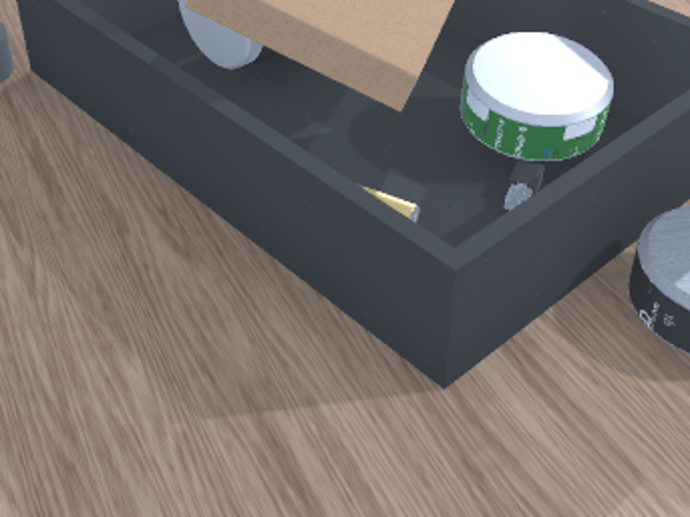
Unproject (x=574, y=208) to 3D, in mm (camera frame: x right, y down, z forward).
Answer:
(107, -24, 484)

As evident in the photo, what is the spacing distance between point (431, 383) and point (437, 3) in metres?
0.252

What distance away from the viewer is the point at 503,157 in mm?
611

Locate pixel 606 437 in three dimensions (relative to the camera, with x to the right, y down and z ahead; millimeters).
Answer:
(115, 78, 465)

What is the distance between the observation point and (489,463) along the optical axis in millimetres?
454

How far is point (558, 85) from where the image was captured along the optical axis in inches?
22.85

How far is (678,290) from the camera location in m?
0.484

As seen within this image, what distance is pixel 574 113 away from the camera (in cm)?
56.5

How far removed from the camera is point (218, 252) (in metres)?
0.551

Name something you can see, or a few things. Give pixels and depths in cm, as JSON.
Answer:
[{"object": "can", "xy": [536, 95], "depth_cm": 57.4}, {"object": "plug", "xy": [524, 182], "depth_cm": 57.2}]

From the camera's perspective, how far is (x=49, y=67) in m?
0.659

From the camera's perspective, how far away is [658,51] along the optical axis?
1.995 feet
